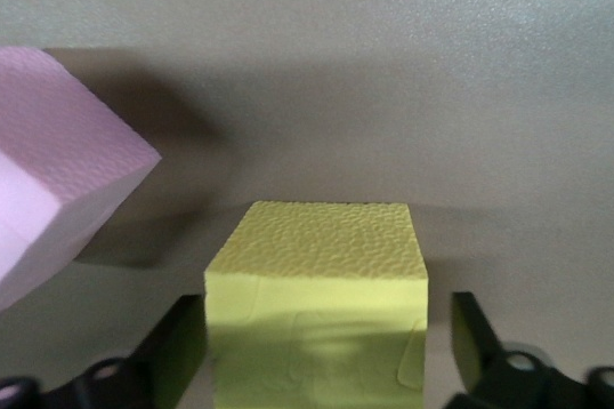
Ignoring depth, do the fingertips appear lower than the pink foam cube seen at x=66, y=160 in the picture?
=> Yes.
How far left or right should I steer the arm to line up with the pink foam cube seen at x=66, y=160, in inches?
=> Left 2.9 in.
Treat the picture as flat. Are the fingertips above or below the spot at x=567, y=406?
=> Above.
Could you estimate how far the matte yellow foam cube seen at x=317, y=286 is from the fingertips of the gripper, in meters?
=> 0.052 m.
